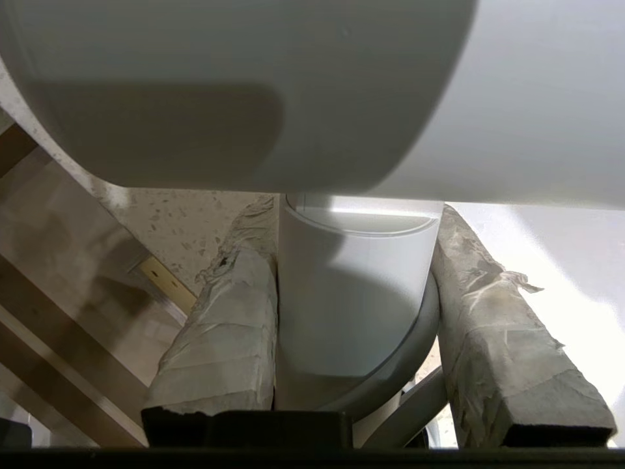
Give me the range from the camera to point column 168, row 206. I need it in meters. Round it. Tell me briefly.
In camera coordinates, point column 168, row 206 has a depth of 0.24m.

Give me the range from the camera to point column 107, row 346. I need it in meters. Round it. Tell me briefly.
In camera coordinates, point column 107, row 346 has a depth of 0.76m.

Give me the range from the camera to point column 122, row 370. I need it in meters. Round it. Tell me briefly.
In camera coordinates, point column 122, row 370 has a depth of 0.75m.

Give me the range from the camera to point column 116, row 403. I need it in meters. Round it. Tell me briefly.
In camera coordinates, point column 116, row 403 has a depth of 0.68m.

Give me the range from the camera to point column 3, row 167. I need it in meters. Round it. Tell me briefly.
In camera coordinates, point column 3, row 167 has a depth of 0.69m.

